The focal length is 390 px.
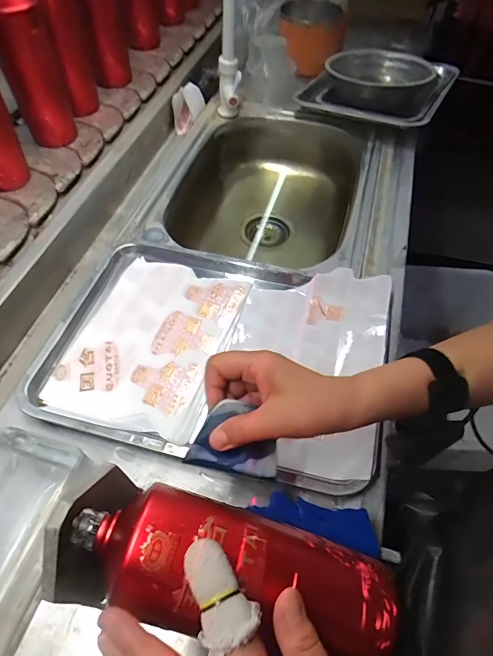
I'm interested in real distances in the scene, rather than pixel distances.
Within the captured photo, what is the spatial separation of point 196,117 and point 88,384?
24.90 inches

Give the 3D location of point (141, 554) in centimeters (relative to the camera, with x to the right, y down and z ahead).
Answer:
(-6.1, 13.2, 21.2)

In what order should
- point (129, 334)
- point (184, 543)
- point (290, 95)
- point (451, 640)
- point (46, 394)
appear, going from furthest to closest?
point (290, 95) → point (129, 334) → point (46, 394) → point (451, 640) → point (184, 543)

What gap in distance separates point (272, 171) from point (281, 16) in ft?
1.11

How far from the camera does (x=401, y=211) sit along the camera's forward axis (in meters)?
0.66

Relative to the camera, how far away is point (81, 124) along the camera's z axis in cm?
74.2

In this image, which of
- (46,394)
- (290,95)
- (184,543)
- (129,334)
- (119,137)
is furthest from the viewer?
(290,95)

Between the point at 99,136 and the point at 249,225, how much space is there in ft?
0.96

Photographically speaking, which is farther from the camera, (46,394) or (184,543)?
(46,394)

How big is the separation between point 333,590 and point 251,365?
0.546 ft

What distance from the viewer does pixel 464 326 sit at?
123.9 centimetres

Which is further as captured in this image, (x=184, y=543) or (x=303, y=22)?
(x=303, y=22)

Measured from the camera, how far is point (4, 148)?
59.1cm

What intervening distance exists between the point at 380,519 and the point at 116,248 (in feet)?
1.52

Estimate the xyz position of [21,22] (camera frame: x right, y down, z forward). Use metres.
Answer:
(-0.297, -0.396, 0.564)

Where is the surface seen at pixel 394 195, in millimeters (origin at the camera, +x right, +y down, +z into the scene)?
(252, -220, 698)

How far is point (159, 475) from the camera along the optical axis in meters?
0.38

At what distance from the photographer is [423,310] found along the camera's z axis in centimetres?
126.7

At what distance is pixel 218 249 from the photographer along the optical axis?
88.7 cm

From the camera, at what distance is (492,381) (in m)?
0.34

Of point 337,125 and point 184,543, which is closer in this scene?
point 184,543

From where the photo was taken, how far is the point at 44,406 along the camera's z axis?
415mm

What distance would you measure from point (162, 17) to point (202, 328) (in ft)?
2.82
